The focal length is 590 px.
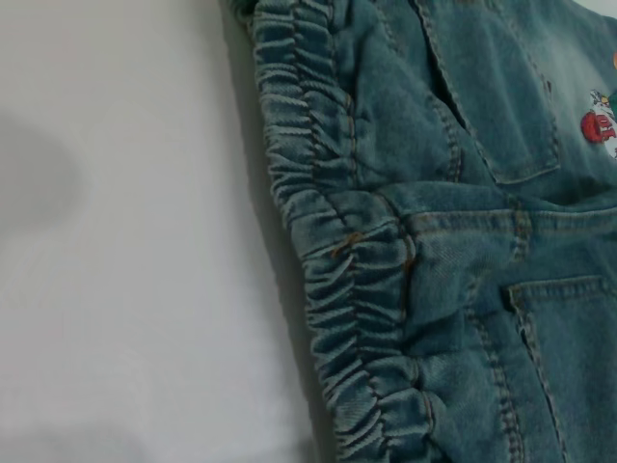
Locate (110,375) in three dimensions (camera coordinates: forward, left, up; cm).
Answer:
(16.5, 5.4, -3.9)

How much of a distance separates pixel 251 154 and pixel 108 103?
55mm

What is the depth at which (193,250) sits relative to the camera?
194 mm

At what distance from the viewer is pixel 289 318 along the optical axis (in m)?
0.211

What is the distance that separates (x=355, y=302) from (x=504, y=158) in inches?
6.29

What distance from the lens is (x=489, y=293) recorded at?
276 mm

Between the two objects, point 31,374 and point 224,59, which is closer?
point 31,374

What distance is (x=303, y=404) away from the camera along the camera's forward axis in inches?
8.02

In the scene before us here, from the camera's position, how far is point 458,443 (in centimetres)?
22.5

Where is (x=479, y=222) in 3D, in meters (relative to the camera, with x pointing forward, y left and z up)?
(0.246, -0.073, 0.006)

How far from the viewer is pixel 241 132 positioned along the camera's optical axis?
0.729ft

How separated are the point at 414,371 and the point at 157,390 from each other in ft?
0.318

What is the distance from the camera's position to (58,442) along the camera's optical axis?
15.2cm

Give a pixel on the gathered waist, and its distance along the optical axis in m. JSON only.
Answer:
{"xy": [337, 251], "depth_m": 0.208}

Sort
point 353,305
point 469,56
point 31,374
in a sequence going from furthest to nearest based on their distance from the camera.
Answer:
1. point 469,56
2. point 353,305
3. point 31,374

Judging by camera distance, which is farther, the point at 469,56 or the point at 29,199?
the point at 469,56

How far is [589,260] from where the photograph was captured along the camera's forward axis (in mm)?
350

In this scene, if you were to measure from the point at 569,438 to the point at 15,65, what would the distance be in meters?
0.277
